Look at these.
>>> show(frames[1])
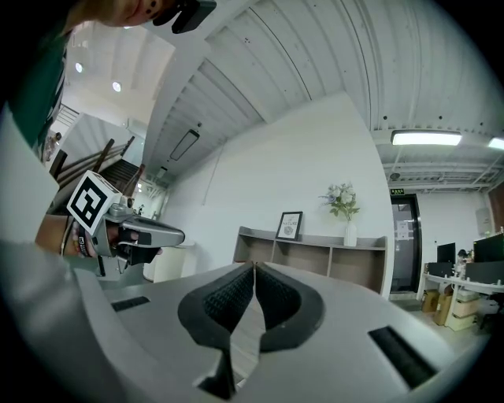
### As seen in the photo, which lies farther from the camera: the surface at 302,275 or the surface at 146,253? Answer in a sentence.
I think the surface at 146,253.

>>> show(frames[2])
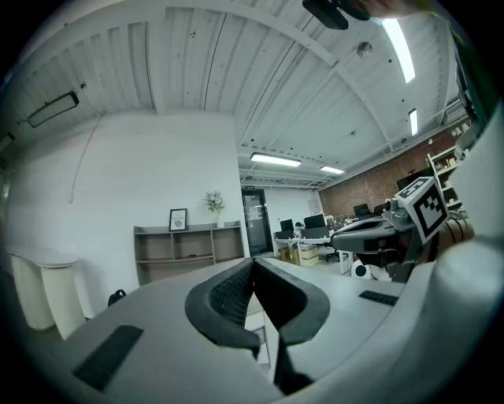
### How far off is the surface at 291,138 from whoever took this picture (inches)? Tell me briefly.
Maybe 57 inches.

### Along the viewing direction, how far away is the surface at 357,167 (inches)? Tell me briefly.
Maybe 90 inches.

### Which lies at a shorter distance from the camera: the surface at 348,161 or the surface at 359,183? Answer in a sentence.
The surface at 348,161 is in front.

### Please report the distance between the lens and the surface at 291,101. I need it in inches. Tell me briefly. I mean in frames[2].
Estimated at 36 inches.

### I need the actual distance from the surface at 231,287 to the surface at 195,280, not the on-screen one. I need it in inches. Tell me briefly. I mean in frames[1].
About 1 inch, straight-line.

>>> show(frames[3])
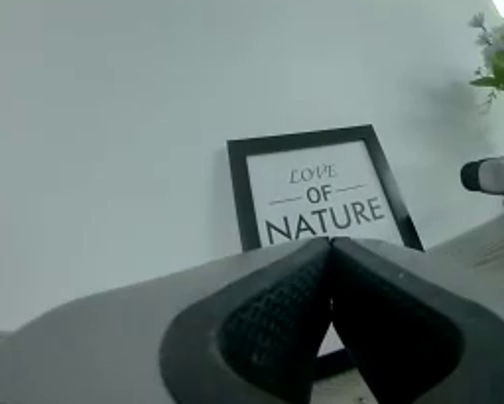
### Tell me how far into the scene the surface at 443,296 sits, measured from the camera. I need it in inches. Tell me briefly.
3 inches.

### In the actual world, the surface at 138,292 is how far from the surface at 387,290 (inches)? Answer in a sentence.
The distance is about 3 inches.

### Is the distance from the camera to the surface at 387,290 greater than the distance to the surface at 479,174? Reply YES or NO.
NO.

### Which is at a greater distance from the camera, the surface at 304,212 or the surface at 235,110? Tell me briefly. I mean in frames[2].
Probably the surface at 304,212.

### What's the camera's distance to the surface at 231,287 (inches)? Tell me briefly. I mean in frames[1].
About 3 inches.

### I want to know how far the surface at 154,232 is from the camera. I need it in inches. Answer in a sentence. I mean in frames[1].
Its depth is about 6 inches.

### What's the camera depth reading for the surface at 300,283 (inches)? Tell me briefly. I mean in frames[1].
3 inches.

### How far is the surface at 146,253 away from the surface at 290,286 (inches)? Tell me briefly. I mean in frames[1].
Roughly 9 inches in a straight line.

